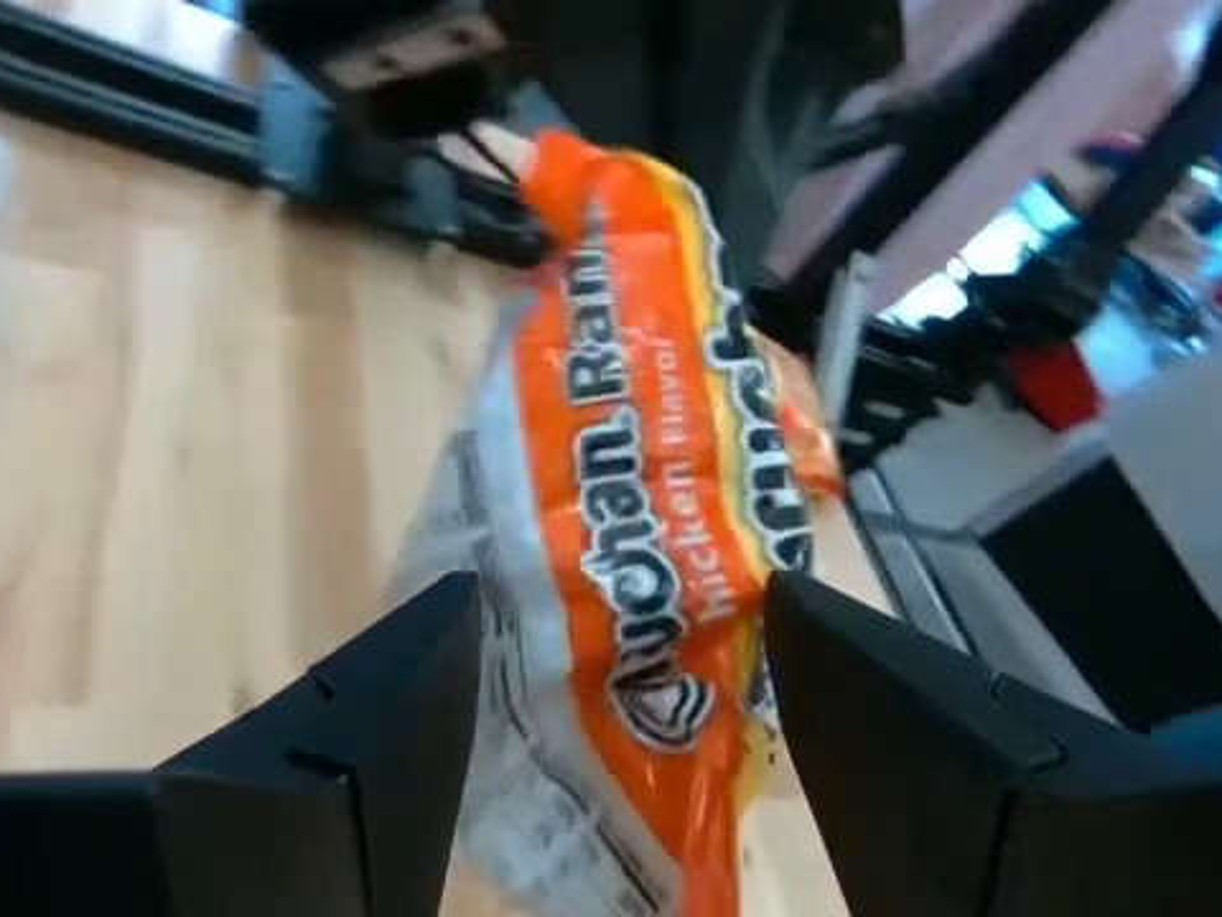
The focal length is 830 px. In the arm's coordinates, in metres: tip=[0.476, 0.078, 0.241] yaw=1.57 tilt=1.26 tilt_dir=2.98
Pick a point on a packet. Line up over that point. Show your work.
Packet: at (632, 462)
Going straight down, the gripper lands at: (623, 609)
Gap right in the picture ≈ -0.006 m
Gap up in the picture ≈ 0.012 m
Picture right, in the arm's axes = (cos(yaw), sin(yaw)) = (cos(1.57), sin(1.57)) = (0.001, 1.000)
Picture up, in the arm's axes = (-sin(yaw), cos(yaw)) = (-1.000, 0.001)
Move = gap right × picture right + gap up × picture up = -0.006 × (0.001, 1.000) + 0.012 × (-1.000, 0.001) = (-0.012, -0.006) m
Goal = tip + move = (0.476, 0.078) + (-0.012, -0.006) = (0.464, 0.072) m
Length of the move = √((-0.012)² + (-0.006)²) = 0.013 m
Lined up already (within 0.02 m)? 0.013 < 0.02, so yes
